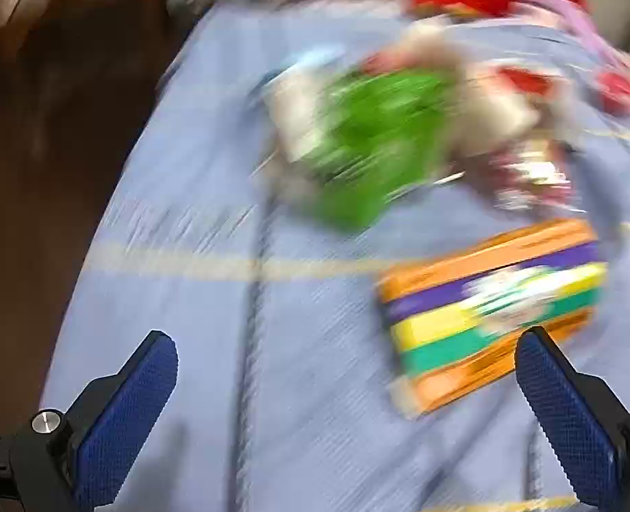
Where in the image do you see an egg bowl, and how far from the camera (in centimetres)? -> I can't spot any egg bowl.
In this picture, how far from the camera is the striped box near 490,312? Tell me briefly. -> Maybe 16.6 centimeters.
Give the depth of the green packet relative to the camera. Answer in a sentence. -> It's about 18.4 centimeters away.
